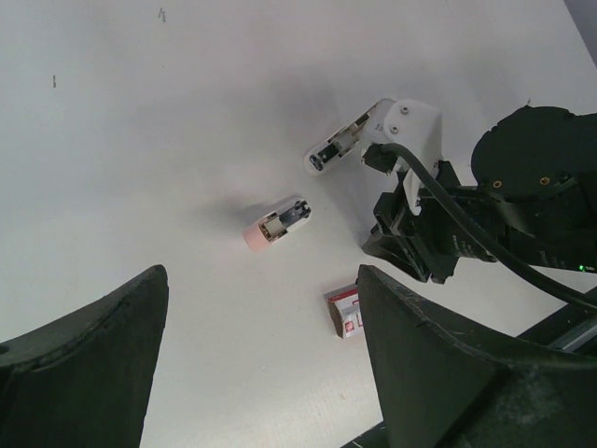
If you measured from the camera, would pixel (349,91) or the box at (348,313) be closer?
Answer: The nearer one is the box at (348,313).
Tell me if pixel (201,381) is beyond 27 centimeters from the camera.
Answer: yes
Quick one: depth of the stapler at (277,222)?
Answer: 39.0 centimeters, roughly.
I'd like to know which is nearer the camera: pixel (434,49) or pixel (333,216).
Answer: Closer: pixel (333,216)
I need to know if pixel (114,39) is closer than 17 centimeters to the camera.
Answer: no
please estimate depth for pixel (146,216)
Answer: Pixel (146,216) sits about 35.8 centimeters away.
